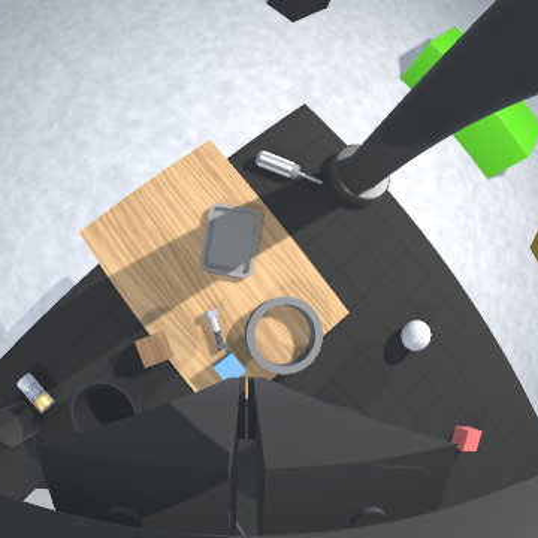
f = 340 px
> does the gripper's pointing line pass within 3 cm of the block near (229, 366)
No.
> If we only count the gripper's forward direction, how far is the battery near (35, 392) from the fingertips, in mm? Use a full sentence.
The approach depth from the fingertips to the battery near (35, 392) is about 235 mm.
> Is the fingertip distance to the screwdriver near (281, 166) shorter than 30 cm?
No.
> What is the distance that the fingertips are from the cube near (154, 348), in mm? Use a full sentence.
Right now, the cube near (154, 348) is 281 mm from the gripper tips.
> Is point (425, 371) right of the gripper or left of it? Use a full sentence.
Aligning the TCP with point (425, 371) requires a shift to the right.
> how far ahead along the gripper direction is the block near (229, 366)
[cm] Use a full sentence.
Projected onto the approach axis, the distance from the fingertips to the block near (229, 366) comes to 26 cm.
